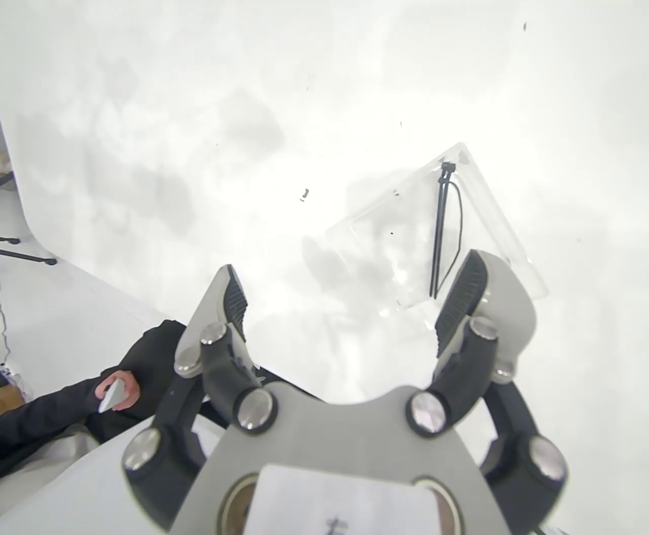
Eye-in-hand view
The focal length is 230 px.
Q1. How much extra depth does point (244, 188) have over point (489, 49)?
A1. My estimate is 7.6 cm.

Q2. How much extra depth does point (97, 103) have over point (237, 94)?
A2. My estimate is 5.2 cm.

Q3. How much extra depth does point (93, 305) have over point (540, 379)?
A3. My estimate is 156.1 cm.

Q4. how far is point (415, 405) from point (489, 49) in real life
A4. approx 18.7 cm

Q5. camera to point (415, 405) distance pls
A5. Roughly 5.6 cm from the viewpoint.

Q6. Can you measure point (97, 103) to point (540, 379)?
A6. Approximately 48.5 cm.

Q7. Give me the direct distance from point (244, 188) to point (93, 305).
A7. roughly 242.2 cm

